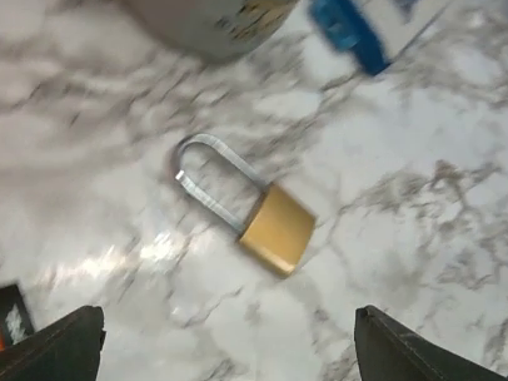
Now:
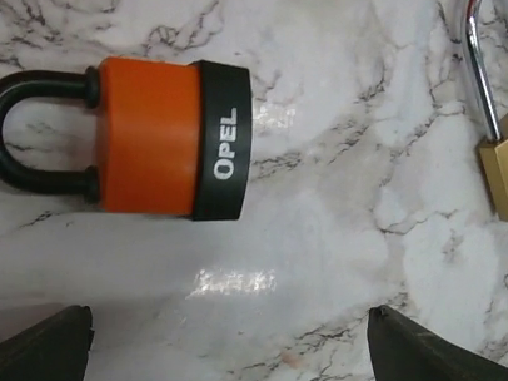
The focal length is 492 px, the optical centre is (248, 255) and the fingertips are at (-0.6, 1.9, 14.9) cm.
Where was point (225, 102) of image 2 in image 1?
[6, 306]
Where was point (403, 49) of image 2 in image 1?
[142, 211]
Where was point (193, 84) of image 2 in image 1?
out of view
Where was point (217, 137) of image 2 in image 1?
[7, 328]
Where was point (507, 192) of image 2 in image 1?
[270, 260]
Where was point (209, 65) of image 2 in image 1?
out of view
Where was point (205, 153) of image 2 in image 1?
[4, 339]
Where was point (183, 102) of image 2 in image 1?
out of view
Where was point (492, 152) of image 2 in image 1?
[244, 239]
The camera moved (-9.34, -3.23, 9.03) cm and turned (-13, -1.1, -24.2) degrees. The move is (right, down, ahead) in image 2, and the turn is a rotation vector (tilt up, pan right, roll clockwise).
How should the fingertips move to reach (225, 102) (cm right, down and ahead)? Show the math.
Match in image 1: (6, 306)
Lens distortion: small
Corrected for the turn = (6, 306) rotated by (13, 1.1, 24.2) degrees = (35, 93)
Disparity in x = 35 - 225 = -190 px
Pixels from centre = 35 - 248 = -213 px
Depth = (focal length · move right - pixels from centre · move ahead) / disparity = (492 · (-9.34) - (-213) · 9.03) / (-190) = (-4595.28 - (-1923.39)) / (-190) = -2671.89 / (-190) = 14.1 cm
Right of the camera = (x - centre x) · depth / focal length = (225 - 248) · 14.1 / 492 = -0.7 cm
Down from the camera = (y - centre y) · depth / focal length = (102 - 255) · 14.1 / 492 = -4.4 cm
Offset = (right, down, depth) - fingertips = (-0.7, -4.4, 14.1) - (-0.6, 1.9, 14.9) = (-0.1, -6.3, -0.8) cm
Would closing now pinch that exact spot? no
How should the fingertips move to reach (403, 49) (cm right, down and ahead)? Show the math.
Match in image 1: (142, 211)
Lens distortion: small
Corrected for the turn = (142, 211) rotated by (13, 1.1, 24.2) degrees = (199, 57)
Disparity in x = 199 - 403 = -204 px
Pixels from centre = 199 - 248 = -49 px
Depth = (focal length · move right - pixels from centre · move ahead) / disparity = (492 · (-9.34) - (-49) · 9.03) / (-204) = (-4595.28 - (-442.47)) / (-204) = -4152.81 / (-204) = 20.4 cm
Right of the camera = (x - centre x) · depth / focal length = (403 - 248) · 20.4 / 492 = 6.4 cm
Down from the camera = (y - centre y) · depth / focal length = (49 - 255) · 20.4 / 492 = -8.5 cm
Offset = (right, down, depth) - fingertips = (6.4, -8.5, 20.4) - (-0.6, 1.9, 14.9) = (7.0, -10.4, 5.5) cm
Would closing now pinch that exact spot? no
